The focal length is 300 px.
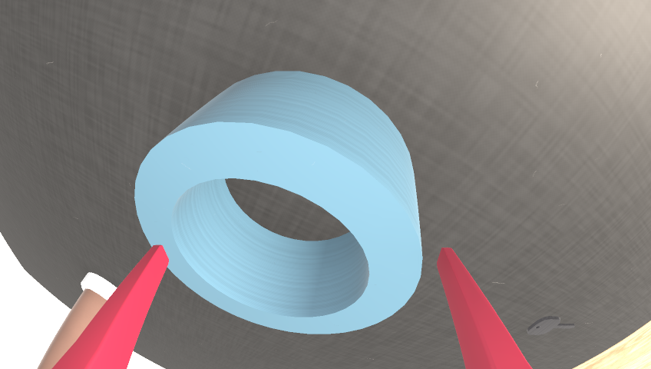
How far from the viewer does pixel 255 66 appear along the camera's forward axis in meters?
0.108

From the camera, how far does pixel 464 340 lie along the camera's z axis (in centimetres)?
6.2

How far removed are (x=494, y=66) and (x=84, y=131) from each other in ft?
0.739

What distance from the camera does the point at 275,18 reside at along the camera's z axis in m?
0.096

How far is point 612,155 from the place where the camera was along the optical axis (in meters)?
0.096

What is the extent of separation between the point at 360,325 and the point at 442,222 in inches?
2.51

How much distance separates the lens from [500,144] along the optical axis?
10.9 cm

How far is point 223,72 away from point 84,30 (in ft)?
0.304

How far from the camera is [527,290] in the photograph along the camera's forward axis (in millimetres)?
161

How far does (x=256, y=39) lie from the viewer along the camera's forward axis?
102 millimetres

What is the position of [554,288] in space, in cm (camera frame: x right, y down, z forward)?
(16.3, 7.4, 15.7)

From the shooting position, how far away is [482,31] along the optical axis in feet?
0.278

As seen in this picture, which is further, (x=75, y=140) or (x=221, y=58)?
(x=75, y=140)

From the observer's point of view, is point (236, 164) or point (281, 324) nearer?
point (236, 164)

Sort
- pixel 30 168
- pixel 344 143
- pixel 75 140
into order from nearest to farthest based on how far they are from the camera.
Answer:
pixel 344 143, pixel 75 140, pixel 30 168

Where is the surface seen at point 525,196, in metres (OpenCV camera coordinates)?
(0.097, 0.006, 0.120)

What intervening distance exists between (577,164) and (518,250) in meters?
0.060
